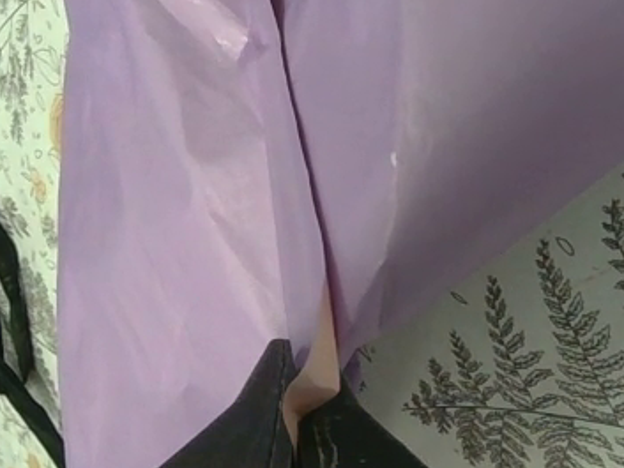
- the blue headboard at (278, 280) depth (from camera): Not in frame.
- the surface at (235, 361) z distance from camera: 0.163 metres.
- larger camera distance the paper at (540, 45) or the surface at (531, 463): The surface at (531, 463).
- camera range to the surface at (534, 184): 0.140 metres.
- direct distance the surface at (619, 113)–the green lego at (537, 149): Not found.
